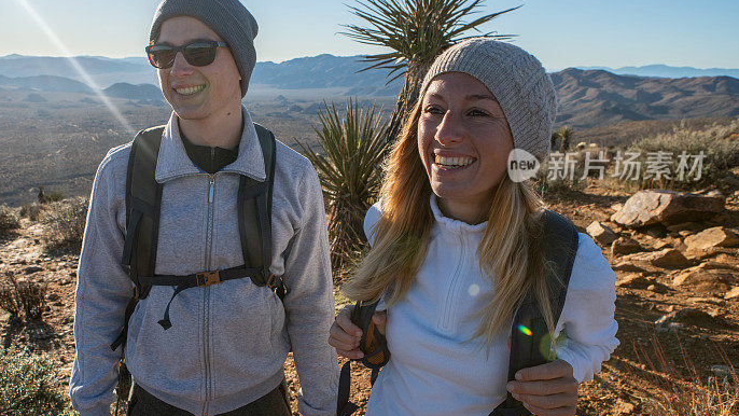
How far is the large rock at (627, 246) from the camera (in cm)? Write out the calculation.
Endpoints: (611, 252), (642, 247)
Actual span ≈ 37.7 cm
Apparent span = √((642 − 611)² + (252 − 247)²) = 31 px
Focal length ≈ 460 px
Depth = focal length × actual span / apparent span = 460 × 37.7 / 31 = 559.4 cm
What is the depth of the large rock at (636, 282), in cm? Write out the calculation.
Endpoints: (616, 280), (652, 282)
Actual span ≈ 34.6 cm
Apparent span = √((652 − 616)² + (282 − 280)²) = 36 px
Depth = focal length × actual span / apparent span = 460 × 34.6 / 36 = 442.1 cm
